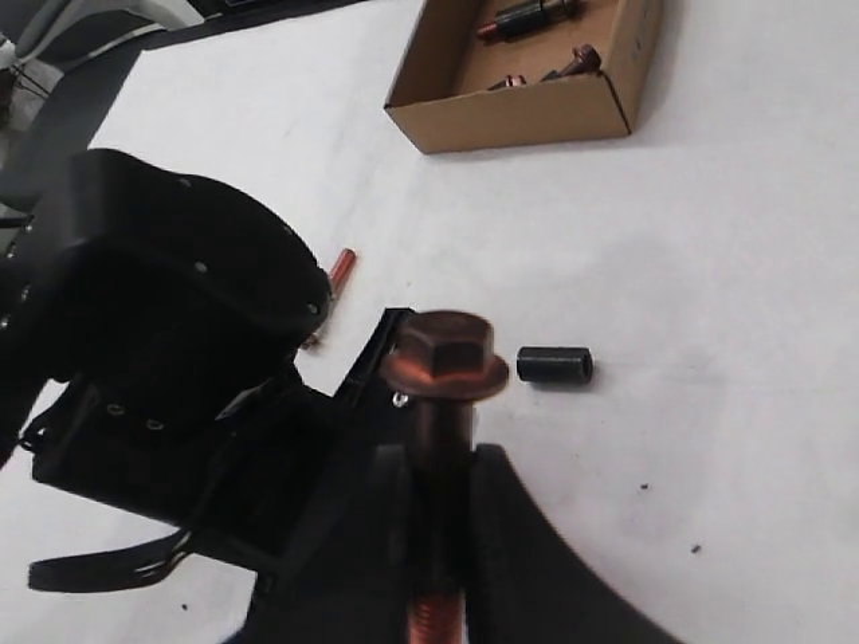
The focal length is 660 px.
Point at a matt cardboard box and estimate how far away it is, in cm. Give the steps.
Position in the image: (443, 106)
Edges: (397, 76), (646, 76)
Size in the image = 646 - 397 = 249 px
Actual size ~ 14.9 cm
Depth = focal length * actual size / size in the image = 660 * 14.9 / 249 = 39.5 cm
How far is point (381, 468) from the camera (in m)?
0.099
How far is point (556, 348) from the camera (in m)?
0.320
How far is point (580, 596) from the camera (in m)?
0.068
